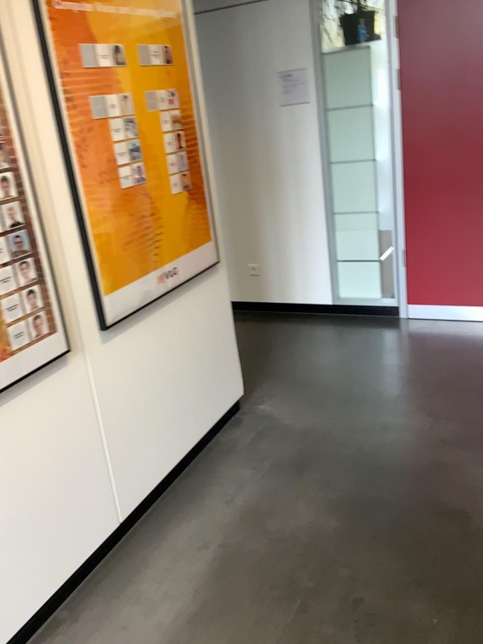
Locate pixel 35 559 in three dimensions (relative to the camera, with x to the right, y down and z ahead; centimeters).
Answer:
(-67, 77, 211)

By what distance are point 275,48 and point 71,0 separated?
2372mm

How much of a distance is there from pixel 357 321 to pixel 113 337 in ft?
7.86

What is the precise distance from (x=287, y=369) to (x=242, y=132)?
1770 mm

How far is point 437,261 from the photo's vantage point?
4.25 m

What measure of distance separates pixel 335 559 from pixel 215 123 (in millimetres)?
3209

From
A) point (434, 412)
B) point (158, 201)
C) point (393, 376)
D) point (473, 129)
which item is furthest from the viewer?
point (473, 129)

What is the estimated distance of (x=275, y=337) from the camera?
4403mm

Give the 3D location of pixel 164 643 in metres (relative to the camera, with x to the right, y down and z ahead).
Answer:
(-0.24, 1.00, 2.02)

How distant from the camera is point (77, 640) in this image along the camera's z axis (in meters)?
2.07

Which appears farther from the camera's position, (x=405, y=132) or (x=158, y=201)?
(x=405, y=132)

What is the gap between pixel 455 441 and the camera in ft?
9.55

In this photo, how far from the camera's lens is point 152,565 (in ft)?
7.77

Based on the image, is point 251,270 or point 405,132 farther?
point 251,270

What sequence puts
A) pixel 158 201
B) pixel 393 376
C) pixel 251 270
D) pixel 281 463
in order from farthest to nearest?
pixel 251 270
pixel 393 376
pixel 281 463
pixel 158 201

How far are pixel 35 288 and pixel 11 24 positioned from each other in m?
0.80

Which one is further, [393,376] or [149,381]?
[393,376]

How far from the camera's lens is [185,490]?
2805 millimetres

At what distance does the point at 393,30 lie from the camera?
3.86 m

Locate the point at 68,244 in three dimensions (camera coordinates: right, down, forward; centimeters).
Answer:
(-59, -27, 217)

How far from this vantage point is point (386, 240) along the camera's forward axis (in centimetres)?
441

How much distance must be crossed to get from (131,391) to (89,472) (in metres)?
0.37

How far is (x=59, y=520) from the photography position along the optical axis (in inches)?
86.7
